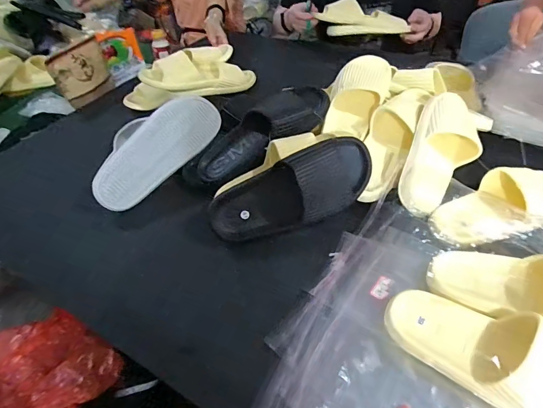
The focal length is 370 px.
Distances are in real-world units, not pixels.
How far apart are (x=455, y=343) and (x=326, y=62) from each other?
0.908m

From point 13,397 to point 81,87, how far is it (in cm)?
77.5

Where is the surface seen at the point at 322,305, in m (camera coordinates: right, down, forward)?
(0.069, 0.136, 0.499)

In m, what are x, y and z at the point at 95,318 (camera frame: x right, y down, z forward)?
(-0.317, 0.205, 0.696)

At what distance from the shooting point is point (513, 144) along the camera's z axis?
2.155ft

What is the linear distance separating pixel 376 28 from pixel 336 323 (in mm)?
848

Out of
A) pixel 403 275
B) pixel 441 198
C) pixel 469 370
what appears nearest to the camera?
pixel 469 370

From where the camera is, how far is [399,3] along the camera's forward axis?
3.905ft

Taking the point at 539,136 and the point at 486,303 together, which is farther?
the point at 539,136

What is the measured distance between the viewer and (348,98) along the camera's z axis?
0.676m

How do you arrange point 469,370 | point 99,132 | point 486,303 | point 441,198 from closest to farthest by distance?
point 469,370 → point 486,303 → point 441,198 → point 99,132

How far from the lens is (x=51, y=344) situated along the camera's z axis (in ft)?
2.205

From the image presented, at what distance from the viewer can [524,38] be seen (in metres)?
0.766

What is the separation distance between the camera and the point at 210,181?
691mm

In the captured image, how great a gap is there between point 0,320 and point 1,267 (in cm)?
10.9

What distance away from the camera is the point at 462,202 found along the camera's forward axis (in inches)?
22.44

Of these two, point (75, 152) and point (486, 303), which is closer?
point (486, 303)

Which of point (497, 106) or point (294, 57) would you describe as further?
point (294, 57)

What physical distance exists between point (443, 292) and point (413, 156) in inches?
8.48

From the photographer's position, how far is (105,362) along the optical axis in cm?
66.8

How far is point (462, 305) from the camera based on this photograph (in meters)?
0.461

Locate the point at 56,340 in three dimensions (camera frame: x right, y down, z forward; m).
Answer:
(-0.372, 0.235, 0.674)

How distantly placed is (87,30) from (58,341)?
1391mm
